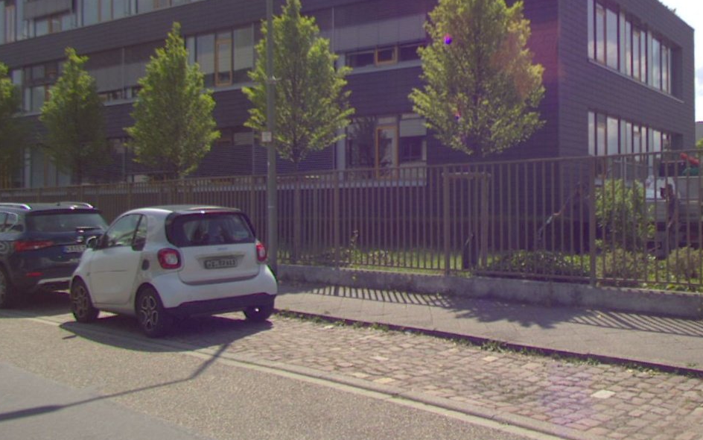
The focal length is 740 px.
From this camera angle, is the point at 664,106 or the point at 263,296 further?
the point at 664,106

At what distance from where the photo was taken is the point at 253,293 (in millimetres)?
9797

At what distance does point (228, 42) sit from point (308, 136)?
15657mm

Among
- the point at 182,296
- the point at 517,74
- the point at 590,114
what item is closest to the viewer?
the point at 182,296

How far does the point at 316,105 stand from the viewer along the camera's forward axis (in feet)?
51.9

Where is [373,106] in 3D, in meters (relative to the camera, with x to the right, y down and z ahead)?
(0.79, -3.71, 25.05)

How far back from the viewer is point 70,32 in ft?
120

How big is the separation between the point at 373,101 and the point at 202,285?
54.0 ft

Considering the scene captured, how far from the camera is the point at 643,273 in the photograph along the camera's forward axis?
896cm

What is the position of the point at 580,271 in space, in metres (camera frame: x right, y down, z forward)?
(3.09, 0.69, 9.71)

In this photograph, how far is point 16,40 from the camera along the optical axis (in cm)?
4032

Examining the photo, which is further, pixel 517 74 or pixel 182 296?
pixel 517 74

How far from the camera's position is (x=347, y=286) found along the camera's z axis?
12.5 metres

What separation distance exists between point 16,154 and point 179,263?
65.8ft

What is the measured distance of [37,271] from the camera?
39.7ft

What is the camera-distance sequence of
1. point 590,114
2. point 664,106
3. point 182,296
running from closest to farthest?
point 182,296, point 590,114, point 664,106

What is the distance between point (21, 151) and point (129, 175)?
23.8 ft

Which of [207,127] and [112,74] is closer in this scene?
[207,127]

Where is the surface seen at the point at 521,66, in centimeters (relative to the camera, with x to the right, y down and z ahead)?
(283, -249, 1203)

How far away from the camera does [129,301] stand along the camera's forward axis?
9661 mm

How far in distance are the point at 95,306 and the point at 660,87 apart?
25.8 metres

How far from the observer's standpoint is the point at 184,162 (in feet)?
65.1

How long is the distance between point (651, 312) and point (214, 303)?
17.2 feet
